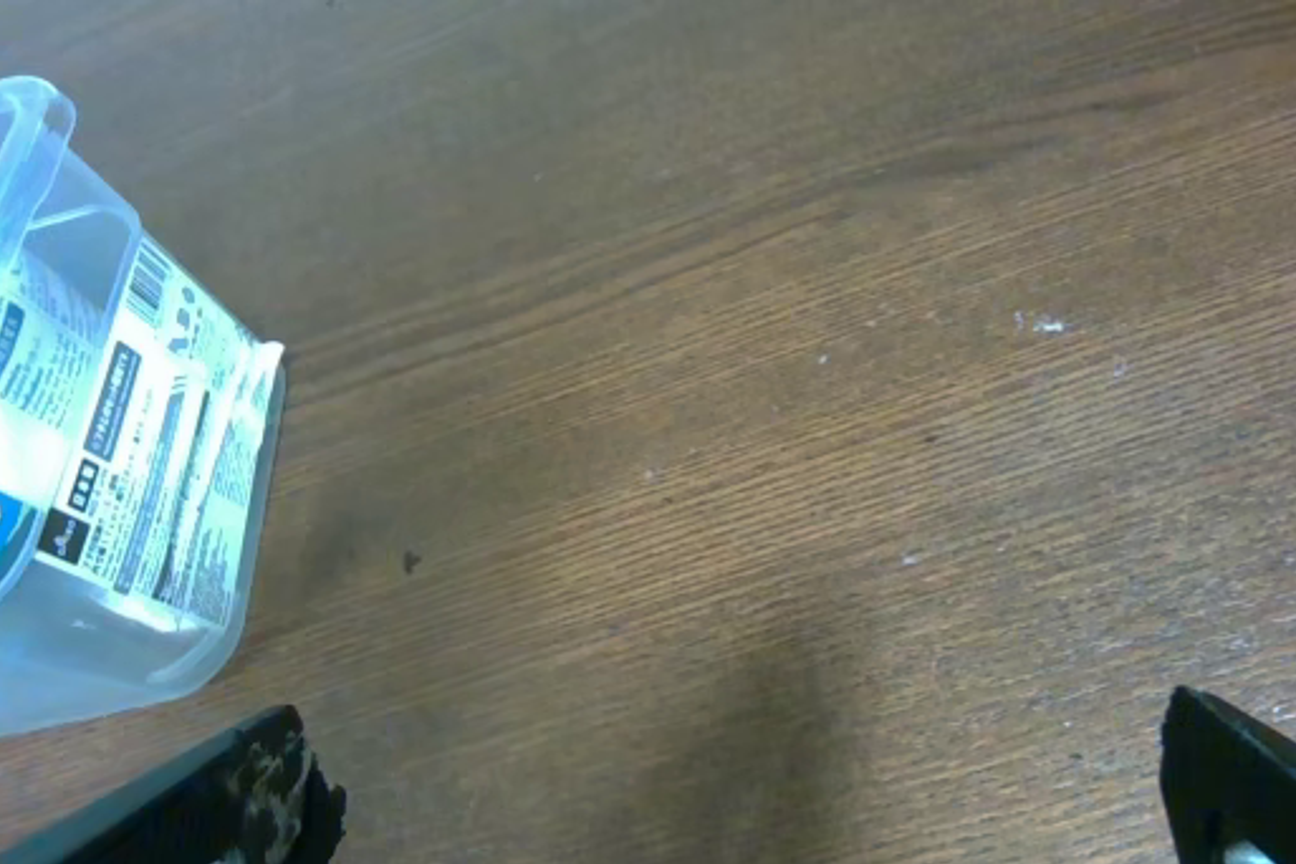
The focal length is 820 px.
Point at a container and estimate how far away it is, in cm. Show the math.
Pixel: (89, 382)
Endpoints: (93, 175), (93, 716)
Span in pixels = 716 − 175 = 541 px
Actual span ≈ 13.0 cm
Depth = focal length × actual span ÷ span in pixels = 820 × 13.0 ÷ 541 = 19.7 cm
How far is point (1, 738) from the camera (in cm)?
22.5
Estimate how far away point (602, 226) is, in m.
0.266
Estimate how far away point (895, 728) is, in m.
0.173
